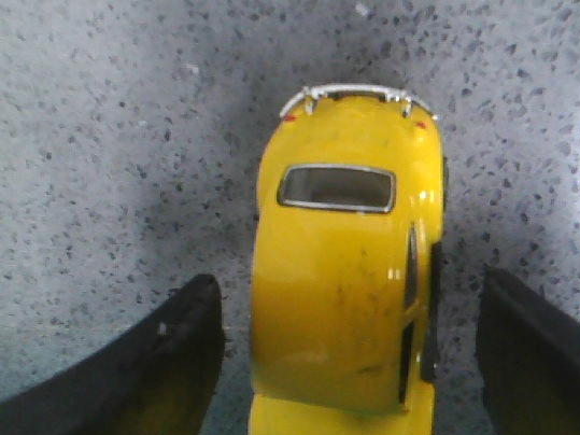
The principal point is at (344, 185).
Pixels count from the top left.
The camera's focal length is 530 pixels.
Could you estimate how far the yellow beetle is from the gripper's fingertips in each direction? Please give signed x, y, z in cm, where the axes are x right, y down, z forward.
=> (0.2, -3.5, -1.1)
